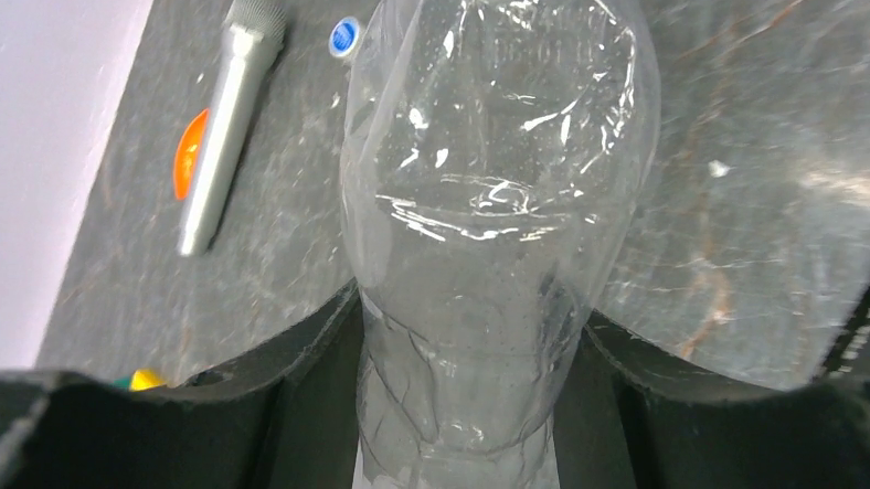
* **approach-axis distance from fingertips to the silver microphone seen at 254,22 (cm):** 29.0
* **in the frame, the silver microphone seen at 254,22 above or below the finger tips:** above
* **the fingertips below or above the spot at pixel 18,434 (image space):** above
